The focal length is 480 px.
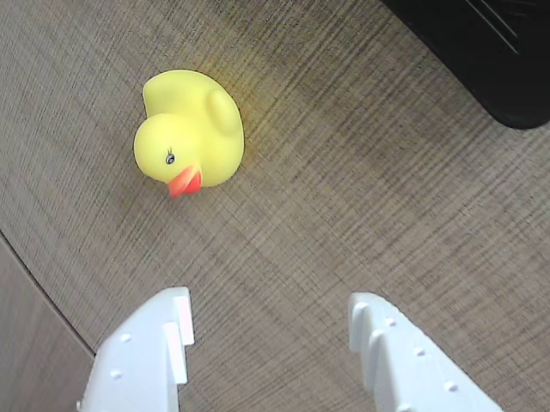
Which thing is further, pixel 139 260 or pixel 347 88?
pixel 139 260

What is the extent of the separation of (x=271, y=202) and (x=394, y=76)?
2.13 inches

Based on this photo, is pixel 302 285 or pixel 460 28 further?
pixel 302 285

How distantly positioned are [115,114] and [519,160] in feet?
0.433

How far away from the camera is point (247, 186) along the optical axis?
14.2 centimetres

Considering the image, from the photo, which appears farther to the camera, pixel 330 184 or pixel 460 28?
pixel 330 184

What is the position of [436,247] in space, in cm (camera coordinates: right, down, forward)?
(3.5, 1.2, 12.4)

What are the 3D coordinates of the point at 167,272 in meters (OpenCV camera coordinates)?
(-0.055, 0.027, 0.173)

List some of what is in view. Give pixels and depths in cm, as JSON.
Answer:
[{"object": "woven table", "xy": [361, 215], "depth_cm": 13.0}, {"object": "duck", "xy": [189, 131], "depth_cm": 12.5}]

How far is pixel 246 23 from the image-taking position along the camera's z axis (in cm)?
12.1

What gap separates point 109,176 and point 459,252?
5.05 inches

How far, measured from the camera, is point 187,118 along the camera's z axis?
4.95 inches

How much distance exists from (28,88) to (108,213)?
7.4cm

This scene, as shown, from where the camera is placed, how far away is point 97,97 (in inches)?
6.10

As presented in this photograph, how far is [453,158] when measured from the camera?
0.368 feet

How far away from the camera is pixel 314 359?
16.2 cm

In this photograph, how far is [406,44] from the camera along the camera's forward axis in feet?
0.344

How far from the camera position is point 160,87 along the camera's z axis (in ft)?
0.413
